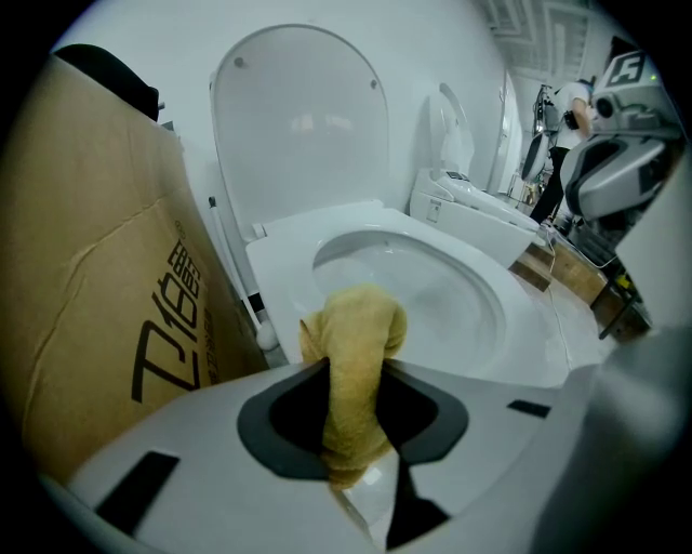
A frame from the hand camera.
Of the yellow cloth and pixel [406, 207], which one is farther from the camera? pixel [406, 207]
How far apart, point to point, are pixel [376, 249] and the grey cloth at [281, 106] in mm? I can't find the grey cloth in this picture.
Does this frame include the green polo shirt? no
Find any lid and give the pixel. [303, 130]
